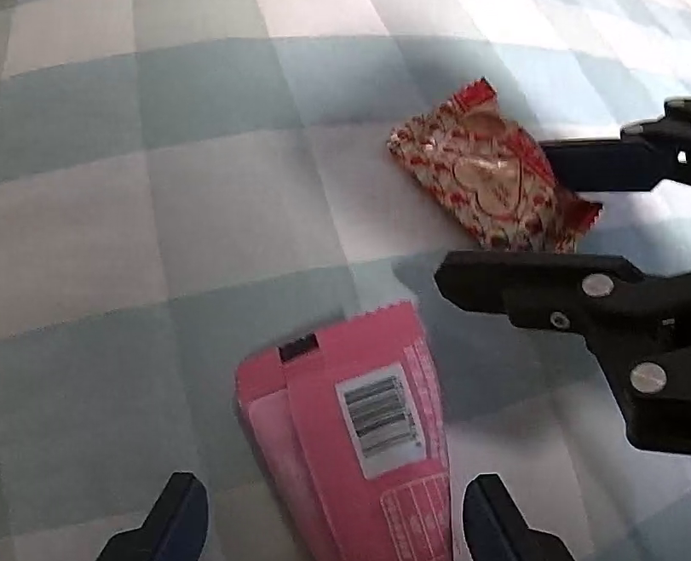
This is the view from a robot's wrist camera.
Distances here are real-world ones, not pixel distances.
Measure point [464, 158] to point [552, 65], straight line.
5 in
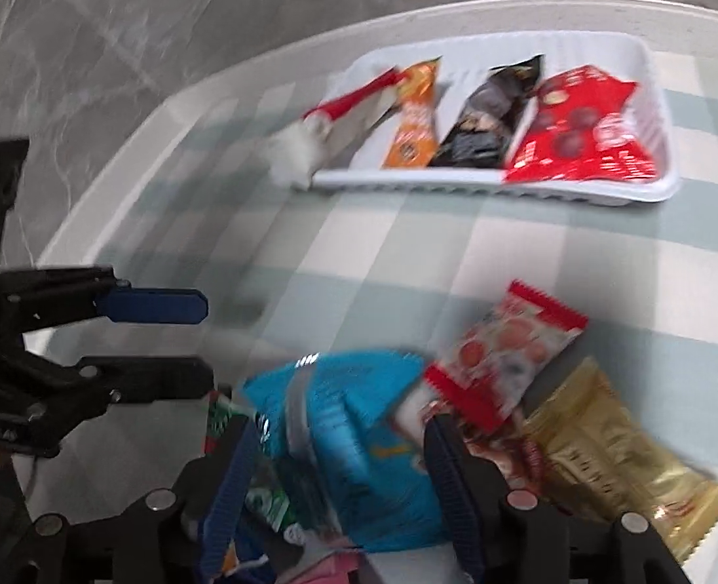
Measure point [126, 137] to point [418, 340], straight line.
25 in
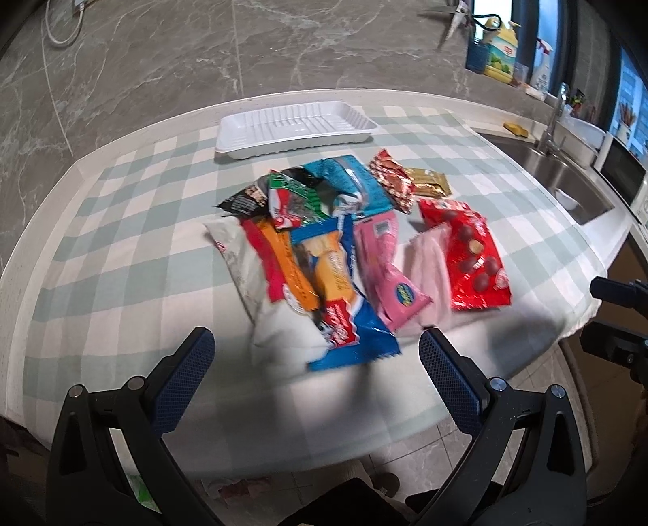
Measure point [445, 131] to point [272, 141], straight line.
16 in
